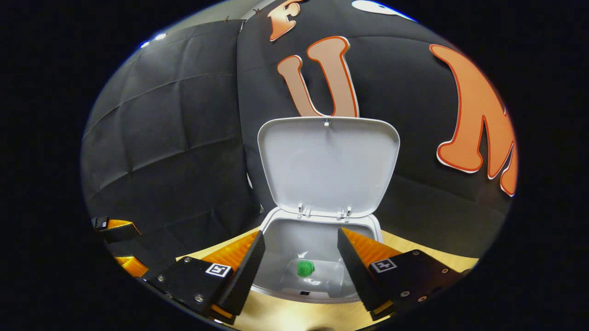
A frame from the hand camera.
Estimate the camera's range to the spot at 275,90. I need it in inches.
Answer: It's about 16.3 inches away.
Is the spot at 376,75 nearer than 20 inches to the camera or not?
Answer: Yes
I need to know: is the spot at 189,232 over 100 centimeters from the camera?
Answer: No
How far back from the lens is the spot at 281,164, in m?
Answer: Close to 0.226 meters.
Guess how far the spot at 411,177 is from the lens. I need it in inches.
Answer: That's 11.2 inches.
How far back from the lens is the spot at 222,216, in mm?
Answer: About 692 millimeters.
